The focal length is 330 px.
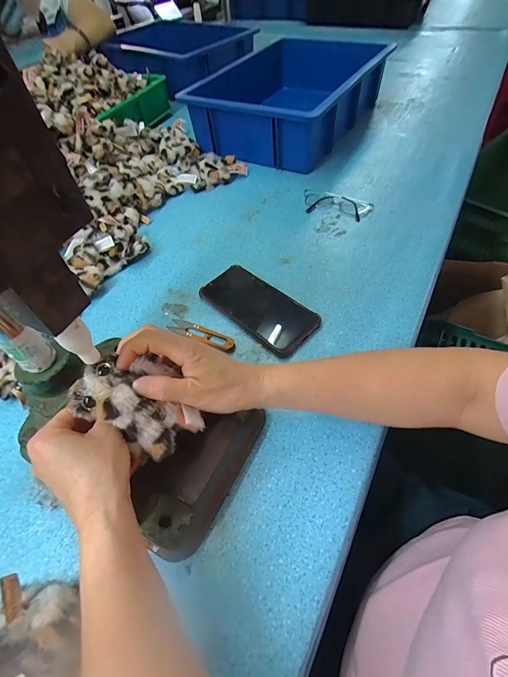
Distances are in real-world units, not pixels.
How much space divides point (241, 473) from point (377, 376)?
0.162m

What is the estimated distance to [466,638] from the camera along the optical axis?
199mm

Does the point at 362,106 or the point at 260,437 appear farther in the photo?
the point at 362,106

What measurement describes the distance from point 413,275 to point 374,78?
590 millimetres

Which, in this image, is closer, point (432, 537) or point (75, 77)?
point (432, 537)

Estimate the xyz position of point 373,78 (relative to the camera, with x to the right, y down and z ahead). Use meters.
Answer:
(0.271, -0.590, 0.755)

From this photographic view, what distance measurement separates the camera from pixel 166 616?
0.673 feet

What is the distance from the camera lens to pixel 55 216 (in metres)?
0.174

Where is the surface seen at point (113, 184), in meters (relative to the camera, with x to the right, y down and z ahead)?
(-0.240, -0.263, 0.569)

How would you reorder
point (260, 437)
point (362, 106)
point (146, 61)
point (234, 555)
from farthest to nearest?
1. point (146, 61)
2. point (362, 106)
3. point (260, 437)
4. point (234, 555)

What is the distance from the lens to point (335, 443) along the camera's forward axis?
33.8cm

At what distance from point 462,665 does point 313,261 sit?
1.446ft

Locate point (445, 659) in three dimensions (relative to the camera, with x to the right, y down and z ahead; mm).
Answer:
(118, 197, 204)

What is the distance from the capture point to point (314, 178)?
0.627 metres

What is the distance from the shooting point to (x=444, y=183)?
619 mm

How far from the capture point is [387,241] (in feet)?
1.721

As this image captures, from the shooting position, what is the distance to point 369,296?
460 mm

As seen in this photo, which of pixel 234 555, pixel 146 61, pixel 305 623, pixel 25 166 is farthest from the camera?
pixel 146 61

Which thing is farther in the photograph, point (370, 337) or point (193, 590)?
point (370, 337)

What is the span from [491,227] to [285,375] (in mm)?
1060

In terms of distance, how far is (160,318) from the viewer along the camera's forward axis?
0.468 metres

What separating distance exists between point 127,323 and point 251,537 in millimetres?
315

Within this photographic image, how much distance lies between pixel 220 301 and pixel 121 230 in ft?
0.681
